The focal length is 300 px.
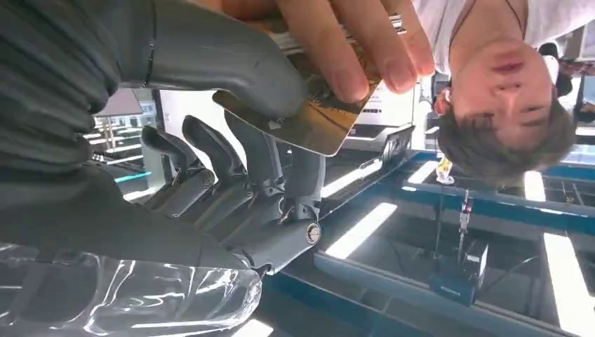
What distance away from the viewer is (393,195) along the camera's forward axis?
3734 millimetres

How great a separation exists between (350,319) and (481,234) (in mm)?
1999

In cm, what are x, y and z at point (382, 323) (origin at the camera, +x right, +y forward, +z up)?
(55.0, 197.8, -100.0)

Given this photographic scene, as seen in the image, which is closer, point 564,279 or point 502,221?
point 564,279

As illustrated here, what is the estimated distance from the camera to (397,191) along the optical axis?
144.89 inches

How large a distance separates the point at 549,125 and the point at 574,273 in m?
2.569

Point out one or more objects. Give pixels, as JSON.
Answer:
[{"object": "gold card", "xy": [319, 115]}]

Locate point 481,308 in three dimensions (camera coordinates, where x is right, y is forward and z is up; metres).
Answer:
(1.183, 1.938, -0.889)

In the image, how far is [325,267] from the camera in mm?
2672

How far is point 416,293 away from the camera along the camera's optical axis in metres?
2.177

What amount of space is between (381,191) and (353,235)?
3.364ft

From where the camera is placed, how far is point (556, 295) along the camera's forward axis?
6.650ft

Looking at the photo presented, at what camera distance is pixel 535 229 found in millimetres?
3252

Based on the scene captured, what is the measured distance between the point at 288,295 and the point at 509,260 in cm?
216.4

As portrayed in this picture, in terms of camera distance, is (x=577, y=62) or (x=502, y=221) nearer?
(x=577, y=62)

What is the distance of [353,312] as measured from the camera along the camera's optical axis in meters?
2.082

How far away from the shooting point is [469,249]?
1.815 meters
